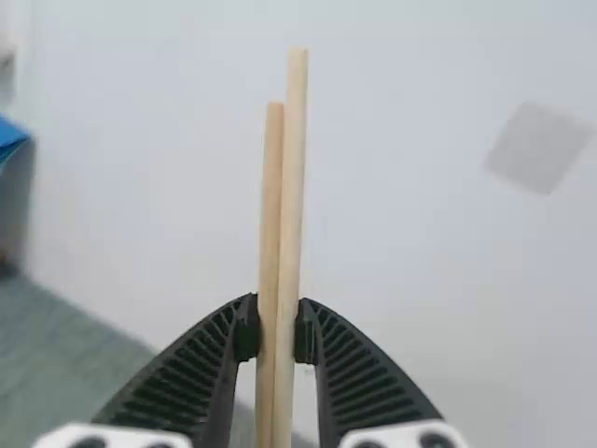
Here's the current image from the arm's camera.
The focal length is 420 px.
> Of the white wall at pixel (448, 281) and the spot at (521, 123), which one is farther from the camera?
the white wall at pixel (448, 281)
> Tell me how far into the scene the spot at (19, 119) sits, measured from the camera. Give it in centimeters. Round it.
49 cm
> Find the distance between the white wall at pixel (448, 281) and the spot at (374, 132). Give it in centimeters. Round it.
15 cm
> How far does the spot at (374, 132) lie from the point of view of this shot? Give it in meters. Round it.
0.36 m
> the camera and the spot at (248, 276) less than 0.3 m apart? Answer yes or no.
no
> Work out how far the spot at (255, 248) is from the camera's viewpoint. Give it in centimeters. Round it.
43 cm
